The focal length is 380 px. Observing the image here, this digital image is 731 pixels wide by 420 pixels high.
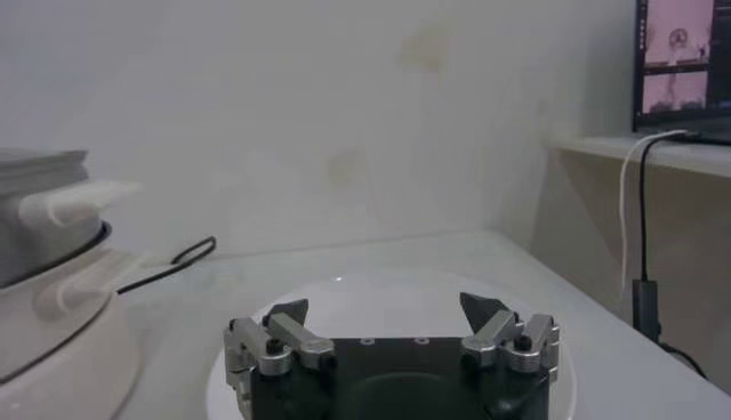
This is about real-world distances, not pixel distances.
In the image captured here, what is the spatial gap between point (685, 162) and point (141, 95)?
75.0 cm

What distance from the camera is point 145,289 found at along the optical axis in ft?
1.895

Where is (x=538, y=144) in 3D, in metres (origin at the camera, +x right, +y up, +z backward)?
(0.310, 0.133, -0.684)

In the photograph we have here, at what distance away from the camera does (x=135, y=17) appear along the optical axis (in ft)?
1.801

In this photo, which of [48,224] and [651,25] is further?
[651,25]

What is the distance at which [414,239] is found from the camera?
691 mm

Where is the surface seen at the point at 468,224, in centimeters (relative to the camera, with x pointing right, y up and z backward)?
(18.9, -1.3, -71.0)

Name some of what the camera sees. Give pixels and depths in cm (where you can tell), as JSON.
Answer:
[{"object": "bare white plate", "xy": [388, 288], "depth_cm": 47.6}, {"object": "black power cord", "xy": [644, 217]}]

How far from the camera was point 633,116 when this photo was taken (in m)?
0.596

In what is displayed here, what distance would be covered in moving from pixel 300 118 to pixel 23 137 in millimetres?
432

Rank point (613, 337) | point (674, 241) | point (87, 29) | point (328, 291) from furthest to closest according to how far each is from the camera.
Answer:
point (674, 241) → point (87, 29) → point (328, 291) → point (613, 337)

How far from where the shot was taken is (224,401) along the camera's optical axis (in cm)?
29.9

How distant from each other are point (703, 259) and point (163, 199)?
1017 mm

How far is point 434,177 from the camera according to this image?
676mm

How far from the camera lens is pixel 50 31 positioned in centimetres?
54.3

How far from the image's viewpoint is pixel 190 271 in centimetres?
63.0

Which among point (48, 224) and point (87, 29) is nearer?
point (48, 224)

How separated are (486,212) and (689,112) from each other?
355mm
